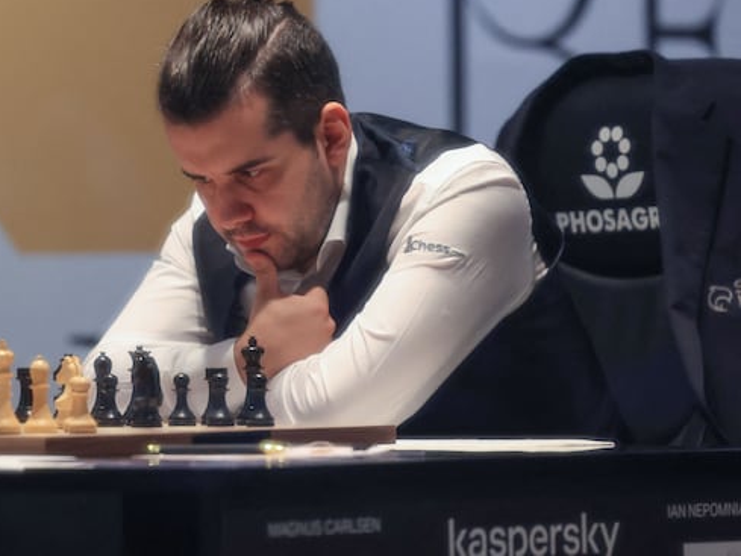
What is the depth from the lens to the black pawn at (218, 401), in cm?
609.8
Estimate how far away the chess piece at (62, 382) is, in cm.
620.0
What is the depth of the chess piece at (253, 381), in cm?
614.2
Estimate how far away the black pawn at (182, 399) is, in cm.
615.5
